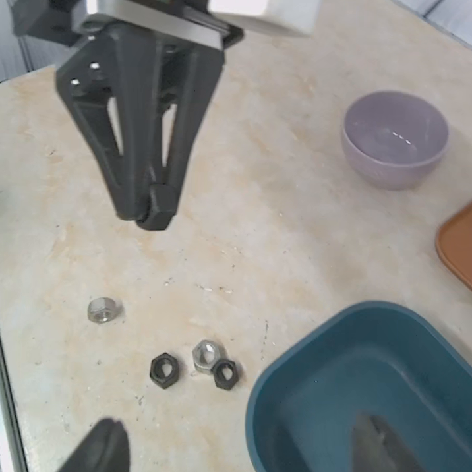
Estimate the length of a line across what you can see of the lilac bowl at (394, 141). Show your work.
Physical span ≈ 11.1 cm
Opposite edges: (362, 177), (421, 97)
Span in the image = sqrt((421 - 362)^2 + (177 - 97)^2) = 99 px
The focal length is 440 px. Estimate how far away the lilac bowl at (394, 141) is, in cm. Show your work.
Depth = focal length * physical span / span in the image = 440 * 11.1 / 99 = 49.3 cm
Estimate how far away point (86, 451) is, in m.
0.080
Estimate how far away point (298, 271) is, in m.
0.441
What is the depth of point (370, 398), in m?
0.366
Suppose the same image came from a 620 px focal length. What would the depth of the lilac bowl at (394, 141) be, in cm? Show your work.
Depth = focal length * physical span / span in the image = 620 * 11.1 / 99 = 69.5 cm
